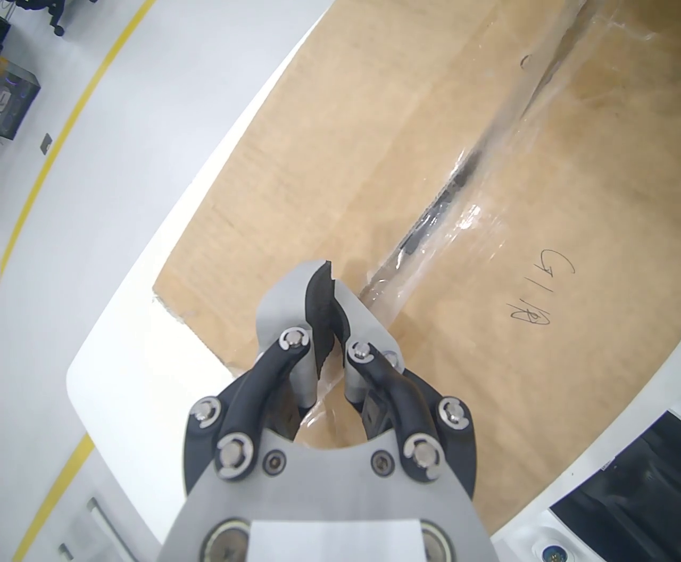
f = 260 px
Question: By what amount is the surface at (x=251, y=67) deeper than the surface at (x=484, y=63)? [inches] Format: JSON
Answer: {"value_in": 37.1}

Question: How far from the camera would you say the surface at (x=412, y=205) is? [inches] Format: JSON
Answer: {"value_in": 5.1}

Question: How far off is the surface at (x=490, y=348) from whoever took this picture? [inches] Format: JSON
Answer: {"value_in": 4.8}

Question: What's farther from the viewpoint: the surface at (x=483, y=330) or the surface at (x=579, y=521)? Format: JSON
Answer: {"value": "surface at (x=579, y=521)"}

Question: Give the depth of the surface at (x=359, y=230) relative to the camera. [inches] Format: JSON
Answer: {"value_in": 5.4}

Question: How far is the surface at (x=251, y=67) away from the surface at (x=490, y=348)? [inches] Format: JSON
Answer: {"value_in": 56.0}

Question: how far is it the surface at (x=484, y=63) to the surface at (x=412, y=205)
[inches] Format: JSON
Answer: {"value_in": 3.1}

